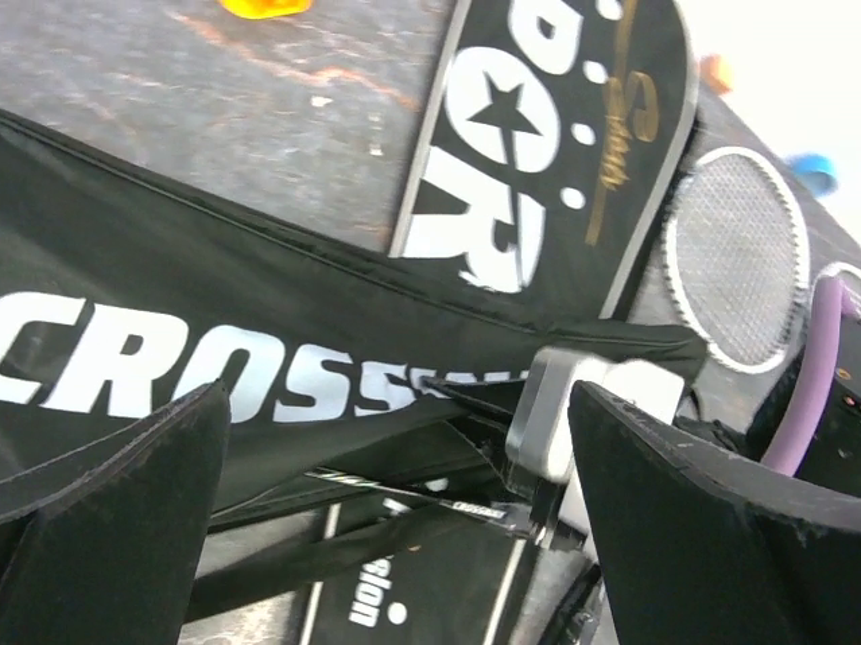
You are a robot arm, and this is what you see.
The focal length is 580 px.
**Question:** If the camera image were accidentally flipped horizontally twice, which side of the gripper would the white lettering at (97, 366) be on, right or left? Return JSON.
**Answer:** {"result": "left"}

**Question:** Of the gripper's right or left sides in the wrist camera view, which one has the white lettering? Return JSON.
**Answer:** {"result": "left"}

